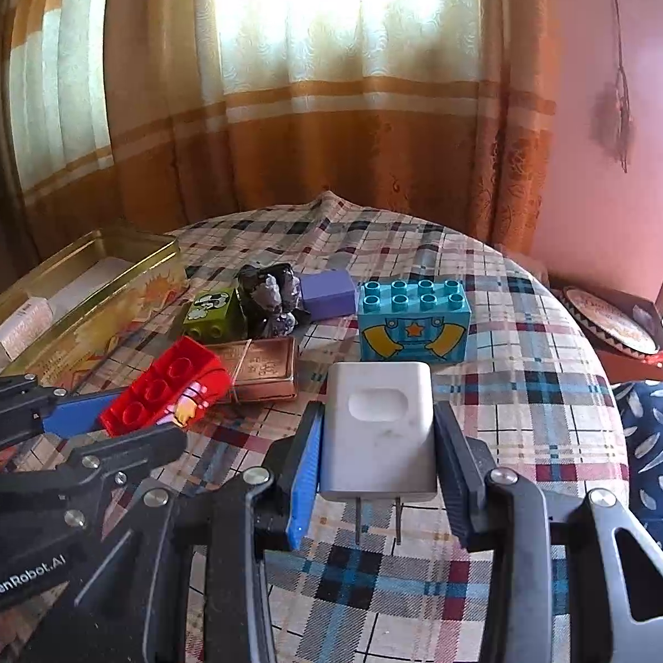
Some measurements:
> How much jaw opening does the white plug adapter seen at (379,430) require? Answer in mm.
35 millimeters
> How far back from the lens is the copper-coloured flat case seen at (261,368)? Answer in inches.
7.1 inches
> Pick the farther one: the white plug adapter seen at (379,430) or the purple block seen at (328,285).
The purple block
